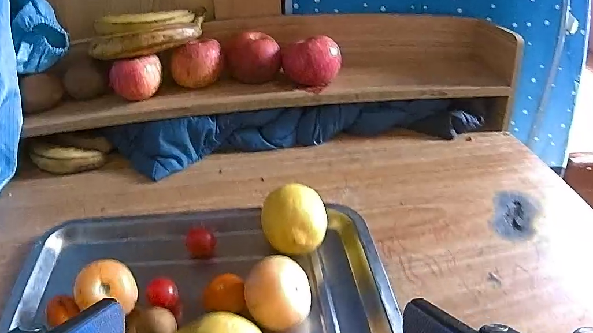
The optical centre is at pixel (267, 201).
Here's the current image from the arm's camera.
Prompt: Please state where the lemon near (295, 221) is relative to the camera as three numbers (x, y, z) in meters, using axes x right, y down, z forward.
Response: (0.024, 0.017, 0.334)

